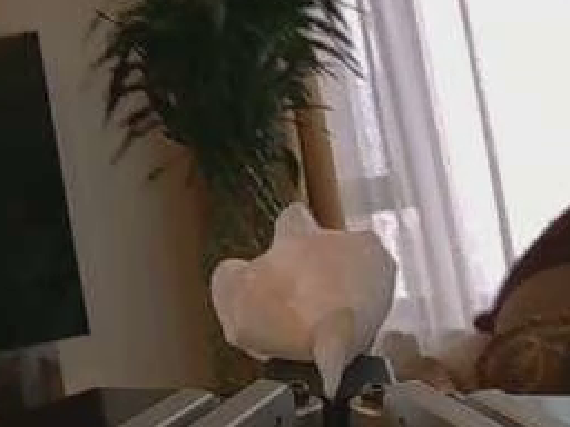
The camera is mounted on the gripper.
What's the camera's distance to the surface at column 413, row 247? Roughly 112.2 inches from the viewpoint.
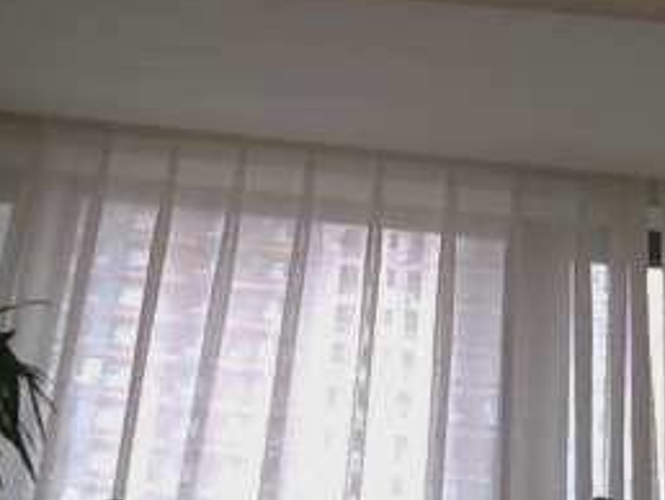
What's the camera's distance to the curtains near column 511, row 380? Roughly 101.1 inches from the viewpoint.
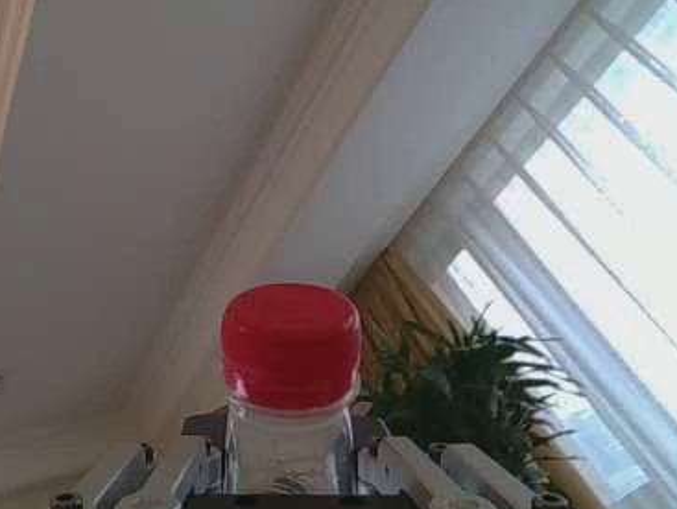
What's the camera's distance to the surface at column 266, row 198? Roughly 98.5 inches from the viewpoint.
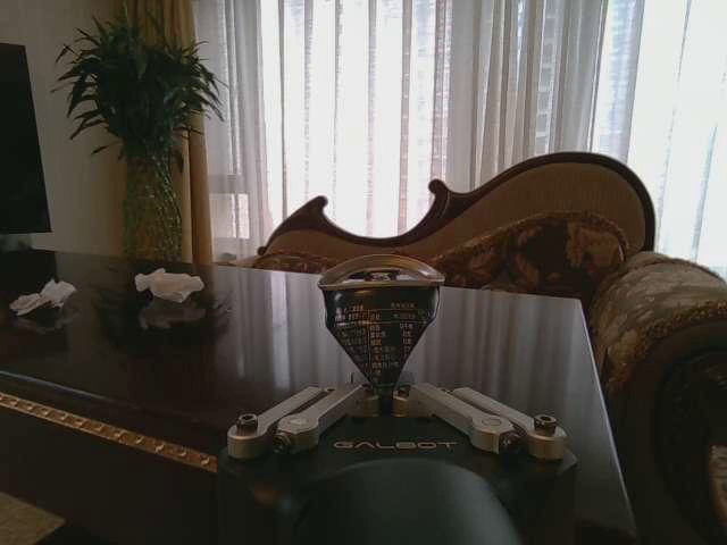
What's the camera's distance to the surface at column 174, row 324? Roughly 20.2 inches from the viewpoint.
